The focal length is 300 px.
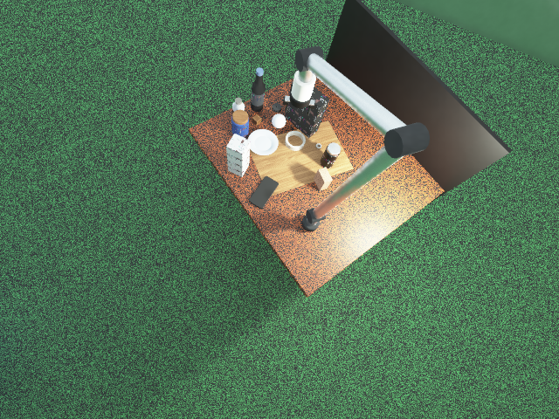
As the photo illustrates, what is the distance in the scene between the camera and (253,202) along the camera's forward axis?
51.48 inches

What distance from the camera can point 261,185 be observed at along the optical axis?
1.339 m

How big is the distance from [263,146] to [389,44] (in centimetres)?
68.6

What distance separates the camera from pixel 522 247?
229.5 centimetres

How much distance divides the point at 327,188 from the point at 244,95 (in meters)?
1.455

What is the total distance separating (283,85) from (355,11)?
17.85 inches

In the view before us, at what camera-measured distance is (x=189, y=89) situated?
2.424 m

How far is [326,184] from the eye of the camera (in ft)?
4.352

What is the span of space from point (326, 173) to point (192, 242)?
3.627 feet

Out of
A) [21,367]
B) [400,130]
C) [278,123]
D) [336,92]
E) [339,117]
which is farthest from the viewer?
[21,367]

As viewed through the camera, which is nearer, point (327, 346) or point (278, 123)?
point (278, 123)

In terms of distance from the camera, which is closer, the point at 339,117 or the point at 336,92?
the point at 336,92

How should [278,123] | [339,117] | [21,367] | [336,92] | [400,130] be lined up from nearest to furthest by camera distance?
[400,130]
[336,92]
[278,123]
[339,117]
[21,367]

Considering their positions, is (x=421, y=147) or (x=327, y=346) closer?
(x=421, y=147)

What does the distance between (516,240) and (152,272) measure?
2637 mm

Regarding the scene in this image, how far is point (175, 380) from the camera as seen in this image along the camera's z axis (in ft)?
5.643

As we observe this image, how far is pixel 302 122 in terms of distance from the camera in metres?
1.417

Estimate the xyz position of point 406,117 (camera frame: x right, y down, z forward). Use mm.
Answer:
(591, -429, 1413)

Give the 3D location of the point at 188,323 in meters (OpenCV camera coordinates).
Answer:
(-0.550, 0.687, 1.830)

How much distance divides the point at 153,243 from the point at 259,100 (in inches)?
45.97

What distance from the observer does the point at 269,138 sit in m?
1.433

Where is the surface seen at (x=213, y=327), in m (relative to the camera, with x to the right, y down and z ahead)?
(-0.399, 0.717, 1.839)

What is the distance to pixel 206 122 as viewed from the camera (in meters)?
1.428
